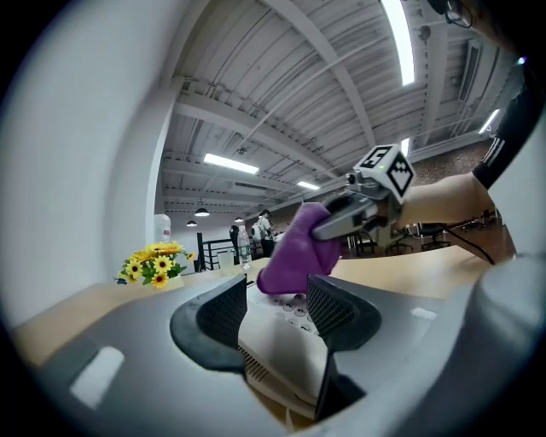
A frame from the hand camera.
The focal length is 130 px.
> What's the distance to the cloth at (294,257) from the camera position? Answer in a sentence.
The depth is 0.17 metres.
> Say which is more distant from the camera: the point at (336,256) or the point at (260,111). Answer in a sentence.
My answer is the point at (260,111).
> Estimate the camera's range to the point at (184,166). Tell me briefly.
About 2.94 metres.
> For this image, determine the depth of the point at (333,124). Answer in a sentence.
That's 2.41 metres.
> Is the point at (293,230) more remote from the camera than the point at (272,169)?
nope
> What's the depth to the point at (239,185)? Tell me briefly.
Looks like 4.72 metres.
